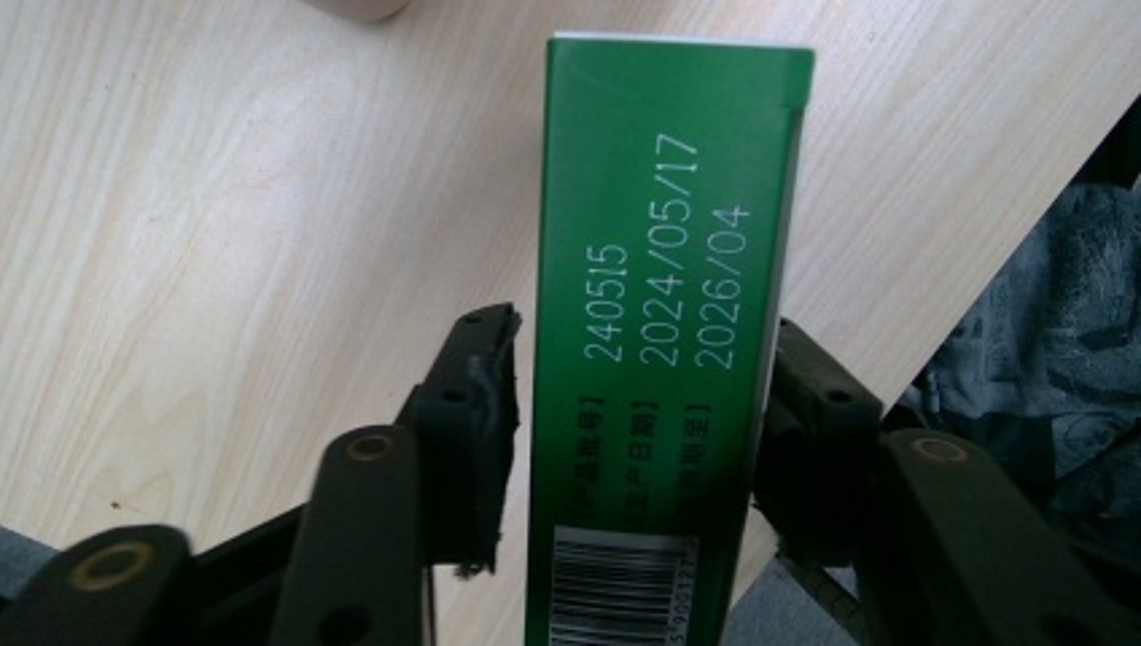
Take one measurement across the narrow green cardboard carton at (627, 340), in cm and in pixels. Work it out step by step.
Actual size ≈ 3.0 cm
Edge pixels: (539, 337), (773, 347)
Size in the image = √((773 - 539)² + (347 - 337)²) = 234 px
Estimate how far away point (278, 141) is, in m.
0.199
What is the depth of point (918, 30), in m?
0.186
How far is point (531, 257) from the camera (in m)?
0.209
